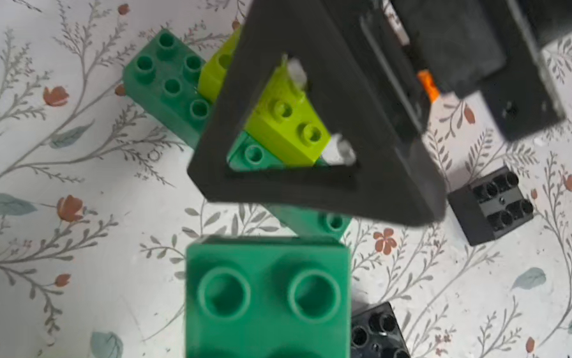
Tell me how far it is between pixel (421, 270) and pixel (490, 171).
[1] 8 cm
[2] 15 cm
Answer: 1
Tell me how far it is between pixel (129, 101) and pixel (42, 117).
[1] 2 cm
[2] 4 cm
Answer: 2
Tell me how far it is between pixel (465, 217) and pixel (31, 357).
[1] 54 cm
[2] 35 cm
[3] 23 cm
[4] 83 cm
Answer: 3
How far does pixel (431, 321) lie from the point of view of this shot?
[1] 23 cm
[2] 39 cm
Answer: 1
